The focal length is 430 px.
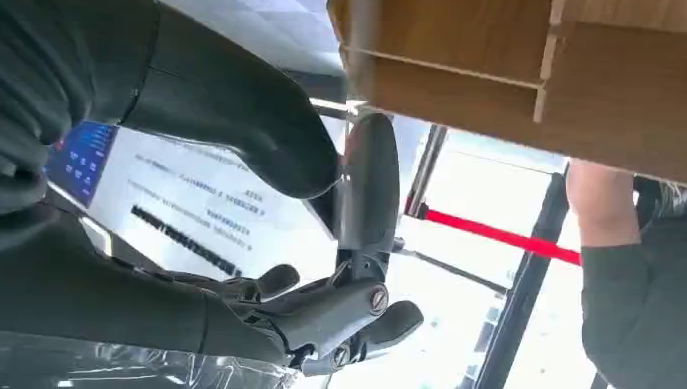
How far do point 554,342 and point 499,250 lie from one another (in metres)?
0.759

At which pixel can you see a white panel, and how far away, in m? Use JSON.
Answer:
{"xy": [172, 207], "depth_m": 3.996}

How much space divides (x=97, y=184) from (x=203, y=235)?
5.603 ft

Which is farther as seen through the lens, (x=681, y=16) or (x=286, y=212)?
(x=286, y=212)

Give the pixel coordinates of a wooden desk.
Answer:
(562, 77)

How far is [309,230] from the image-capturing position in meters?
3.136

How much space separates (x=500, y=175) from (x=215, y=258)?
2.423m

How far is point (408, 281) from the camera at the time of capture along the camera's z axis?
12.439ft

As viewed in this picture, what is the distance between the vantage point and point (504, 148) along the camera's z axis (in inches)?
127.24

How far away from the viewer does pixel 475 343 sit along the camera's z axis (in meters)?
3.383

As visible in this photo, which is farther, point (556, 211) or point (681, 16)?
point (556, 211)

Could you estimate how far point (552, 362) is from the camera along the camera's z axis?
9.972 ft

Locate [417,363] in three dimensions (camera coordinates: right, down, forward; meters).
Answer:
(0.622, 1.422, 3.604)

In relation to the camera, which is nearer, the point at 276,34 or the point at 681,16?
the point at 681,16

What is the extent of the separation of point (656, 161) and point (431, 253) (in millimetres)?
3563

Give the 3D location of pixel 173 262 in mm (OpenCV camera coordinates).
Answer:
(-1506, 604, 3833)

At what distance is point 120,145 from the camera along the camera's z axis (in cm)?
461.8

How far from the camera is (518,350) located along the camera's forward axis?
314.5 centimetres

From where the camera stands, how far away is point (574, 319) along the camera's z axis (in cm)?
303.4
